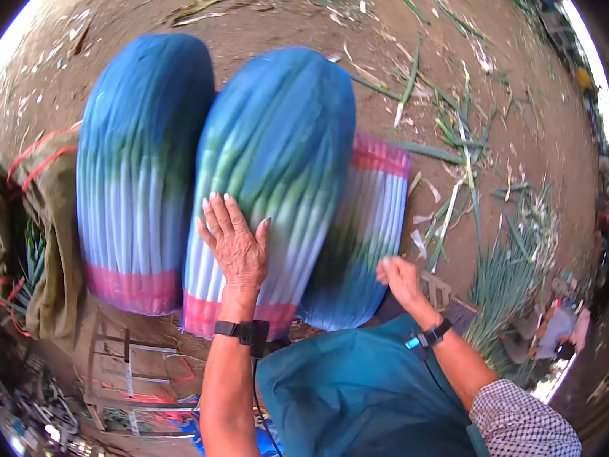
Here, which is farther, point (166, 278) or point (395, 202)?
point (395, 202)

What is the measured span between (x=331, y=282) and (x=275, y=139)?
0.47m

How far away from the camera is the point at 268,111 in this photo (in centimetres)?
35.2

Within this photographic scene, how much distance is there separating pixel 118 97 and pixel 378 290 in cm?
85.5

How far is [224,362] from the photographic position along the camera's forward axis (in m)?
0.28

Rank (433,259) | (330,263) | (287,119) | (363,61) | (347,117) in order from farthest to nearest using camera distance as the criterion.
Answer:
(433,259) > (363,61) > (330,263) > (347,117) > (287,119)

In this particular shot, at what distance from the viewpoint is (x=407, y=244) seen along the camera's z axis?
1.01 metres

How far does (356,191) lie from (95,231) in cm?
69.4

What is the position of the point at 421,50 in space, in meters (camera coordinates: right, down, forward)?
(0.589, -0.895, 0.811)

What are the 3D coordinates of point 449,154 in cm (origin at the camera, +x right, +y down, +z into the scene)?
(69.5, -36.0, 93.3)

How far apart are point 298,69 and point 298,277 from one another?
412mm

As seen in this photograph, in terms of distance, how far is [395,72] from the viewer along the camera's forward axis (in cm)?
80.6

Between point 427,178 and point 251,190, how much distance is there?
2.888ft

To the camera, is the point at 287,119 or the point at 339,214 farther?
the point at 339,214

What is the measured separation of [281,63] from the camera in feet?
1.15

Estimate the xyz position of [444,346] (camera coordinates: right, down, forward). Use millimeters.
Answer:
(256, 212, 330)

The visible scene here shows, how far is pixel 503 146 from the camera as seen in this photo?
1.07 metres

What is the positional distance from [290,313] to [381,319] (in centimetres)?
38.7

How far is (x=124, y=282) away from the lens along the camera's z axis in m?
0.39

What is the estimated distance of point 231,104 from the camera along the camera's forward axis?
1.166 feet

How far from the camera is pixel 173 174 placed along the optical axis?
1.317ft

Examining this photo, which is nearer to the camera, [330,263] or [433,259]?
[330,263]

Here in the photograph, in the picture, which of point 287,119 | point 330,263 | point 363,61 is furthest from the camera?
point 363,61
